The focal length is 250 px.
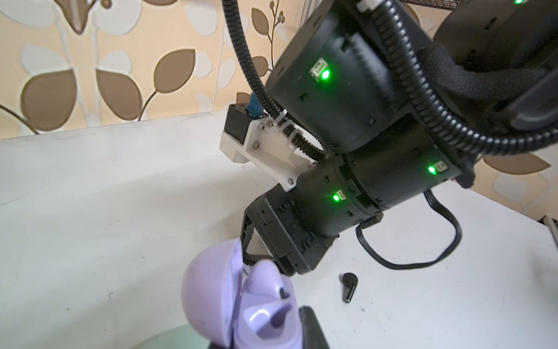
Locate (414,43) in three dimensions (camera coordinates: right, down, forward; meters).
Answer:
(0.063, -0.057, 0.119)

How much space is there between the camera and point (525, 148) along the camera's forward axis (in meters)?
0.116

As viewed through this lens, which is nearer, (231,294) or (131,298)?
(231,294)

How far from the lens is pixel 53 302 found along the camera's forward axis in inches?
7.36

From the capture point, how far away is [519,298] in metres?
0.326

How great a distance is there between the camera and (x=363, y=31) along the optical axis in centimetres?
11.6

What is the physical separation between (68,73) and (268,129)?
0.387 metres

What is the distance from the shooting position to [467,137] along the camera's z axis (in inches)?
4.61

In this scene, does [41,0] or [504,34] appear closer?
[504,34]

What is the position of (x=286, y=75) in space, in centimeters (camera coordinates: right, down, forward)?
(0.4, -4.5, 12.1)

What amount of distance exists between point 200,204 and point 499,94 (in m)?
0.299

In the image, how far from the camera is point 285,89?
125 millimetres

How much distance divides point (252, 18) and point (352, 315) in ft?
2.108

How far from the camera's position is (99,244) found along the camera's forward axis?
0.783 ft

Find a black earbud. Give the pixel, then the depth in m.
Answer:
(349, 283), 0.269 m

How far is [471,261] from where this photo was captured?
0.364 m

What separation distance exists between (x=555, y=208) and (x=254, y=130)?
72.5 centimetres

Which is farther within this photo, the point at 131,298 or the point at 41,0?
the point at 41,0
